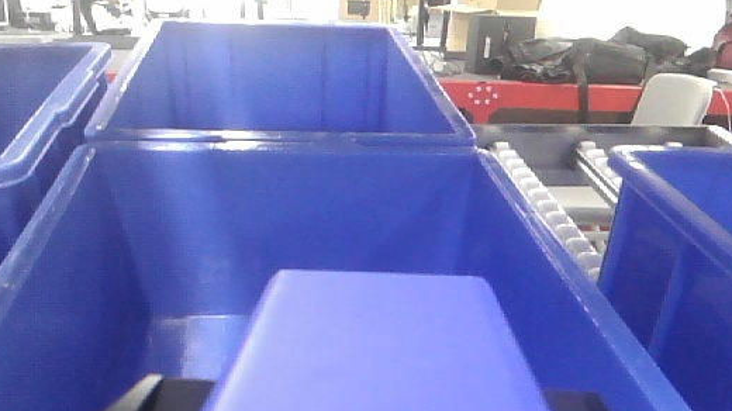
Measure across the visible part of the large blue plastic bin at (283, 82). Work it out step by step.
Physical span ~ 33.5 cm
Endpoints: (116, 80), (439, 84)
Span in pixels = sqrt((439 - 116)**2 + (84 - 80)**2) = 323 px
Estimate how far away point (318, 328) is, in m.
0.10
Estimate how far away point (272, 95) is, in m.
0.96
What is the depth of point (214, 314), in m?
0.65
